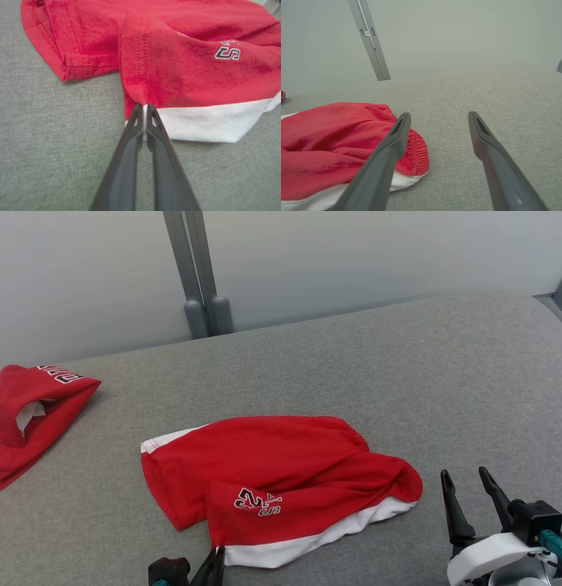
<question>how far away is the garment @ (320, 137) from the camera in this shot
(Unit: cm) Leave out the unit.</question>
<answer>20.8</answer>
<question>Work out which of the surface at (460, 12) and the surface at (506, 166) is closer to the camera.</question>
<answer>surface at (506, 166)</answer>
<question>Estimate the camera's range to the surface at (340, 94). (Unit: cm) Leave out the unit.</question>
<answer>42.7</answer>
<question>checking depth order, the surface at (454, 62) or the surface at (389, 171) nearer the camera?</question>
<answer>surface at (389, 171)</answer>
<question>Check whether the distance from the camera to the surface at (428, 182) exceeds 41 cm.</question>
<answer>No</answer>
